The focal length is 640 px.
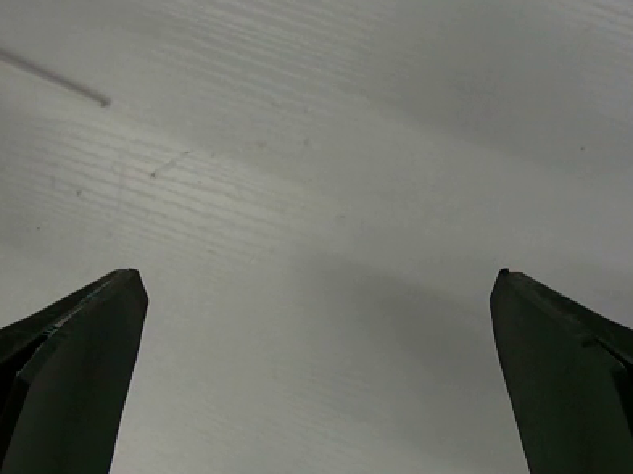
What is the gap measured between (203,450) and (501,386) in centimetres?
13.4

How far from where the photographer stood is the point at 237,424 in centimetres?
27.5

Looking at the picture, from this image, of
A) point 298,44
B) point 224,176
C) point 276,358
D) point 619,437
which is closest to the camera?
point 619,437

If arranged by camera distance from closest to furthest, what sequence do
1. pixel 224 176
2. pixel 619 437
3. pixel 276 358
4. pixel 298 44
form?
pixel 619 437, pixel 298 44, pixel 224 176, pixel 276 358

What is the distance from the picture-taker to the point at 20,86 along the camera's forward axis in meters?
0.243

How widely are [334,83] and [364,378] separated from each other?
4.47 inches

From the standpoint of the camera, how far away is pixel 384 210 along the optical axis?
0.728 ft

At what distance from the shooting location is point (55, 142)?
0.248m

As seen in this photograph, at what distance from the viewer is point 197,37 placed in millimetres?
217

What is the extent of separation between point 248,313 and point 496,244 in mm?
99

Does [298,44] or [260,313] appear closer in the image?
[298,44]

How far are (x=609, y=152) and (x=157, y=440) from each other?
0.223 metres

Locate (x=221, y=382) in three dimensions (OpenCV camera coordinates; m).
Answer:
(-0.040, 0.061, 0.269)

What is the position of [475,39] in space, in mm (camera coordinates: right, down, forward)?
(49, -61, 193)

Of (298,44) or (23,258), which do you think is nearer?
(298,44)

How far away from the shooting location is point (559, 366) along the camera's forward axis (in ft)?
0.351

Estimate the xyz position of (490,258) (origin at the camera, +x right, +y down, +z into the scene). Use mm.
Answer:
(59, 7, 218)

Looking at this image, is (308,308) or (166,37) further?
(308,308)

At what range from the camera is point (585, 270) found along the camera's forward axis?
8.29 inches

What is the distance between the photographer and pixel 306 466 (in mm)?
273

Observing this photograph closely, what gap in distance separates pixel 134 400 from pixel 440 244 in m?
0.157

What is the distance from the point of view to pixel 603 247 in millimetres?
206

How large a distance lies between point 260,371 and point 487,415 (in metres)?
0.090
